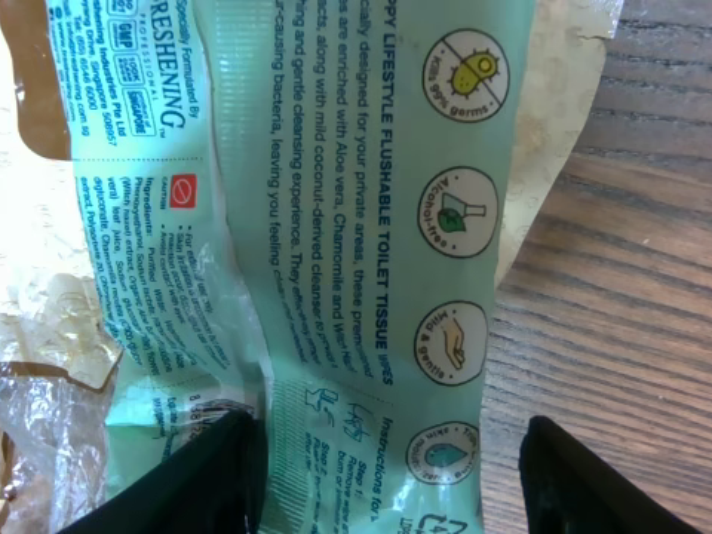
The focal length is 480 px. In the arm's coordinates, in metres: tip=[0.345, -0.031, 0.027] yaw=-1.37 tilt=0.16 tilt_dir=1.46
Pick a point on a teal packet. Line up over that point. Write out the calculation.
Teal packet: at (292, 125)
Going straight down, the gripper lands at: (384, 438)
Gap right in the picture ~ -0.010 m
Gap up in the picture ~ 0.061 m
Picture right, in the arm's axes = (cos(yaw), sin(yaw)) = (cos(-1.37), sin(-1.37)) = (0.199, -0.980)
Picture up, in the arm's axes = (-sin(yaw), cos(yaw)) = (0.980, 0.199)
Move = gap right * picture right + gap up * picture up = -0.010 * (0.199, -0.980) + 0.061 * (0.980, 0.199) = (0.058, 0.022) m
Target = tip + move = (0.345, -0.031) + (0.058, 0.022) = (0.403, -0.009) m
Length of the move = sqrt(0.058**2 + 0.022**2) = 0.062 m
Lined up before the move (within 0.02 m)? 0.062 >= 0.02, so no
